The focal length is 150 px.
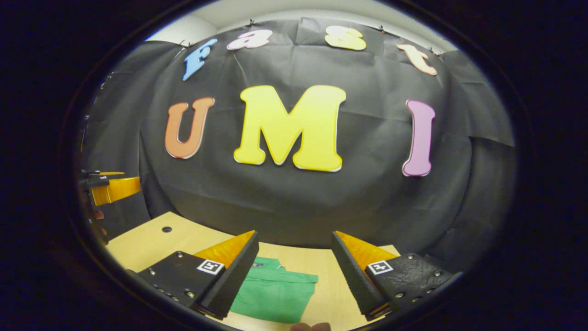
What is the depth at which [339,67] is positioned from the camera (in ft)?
1.311

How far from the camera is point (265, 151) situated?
45.7 cm

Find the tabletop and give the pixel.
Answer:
(152, 243)

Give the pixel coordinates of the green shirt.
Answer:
(275, 294)

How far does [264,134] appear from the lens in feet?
1.475

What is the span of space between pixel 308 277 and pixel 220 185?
472 mm

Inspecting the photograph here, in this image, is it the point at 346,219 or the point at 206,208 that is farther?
the point at 206,208

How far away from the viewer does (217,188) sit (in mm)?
486

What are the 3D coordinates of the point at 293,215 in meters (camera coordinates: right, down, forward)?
(-0.003, 0.174, 0.468)

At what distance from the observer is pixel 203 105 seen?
459mm

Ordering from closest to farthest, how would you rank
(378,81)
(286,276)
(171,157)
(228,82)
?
(286,276), (378,81), (228,82), (171,157)

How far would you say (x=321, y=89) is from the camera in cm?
41.4

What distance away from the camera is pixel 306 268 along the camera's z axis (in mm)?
383

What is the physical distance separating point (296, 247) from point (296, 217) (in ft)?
0.555

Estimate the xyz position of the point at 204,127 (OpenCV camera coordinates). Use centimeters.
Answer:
(-35.0, -18.5, 46.8)

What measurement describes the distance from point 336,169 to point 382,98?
1.131ft

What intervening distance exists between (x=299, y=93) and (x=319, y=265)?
665 millimetres

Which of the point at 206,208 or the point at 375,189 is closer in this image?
the point at 375,189

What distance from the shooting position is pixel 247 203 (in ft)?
1.580
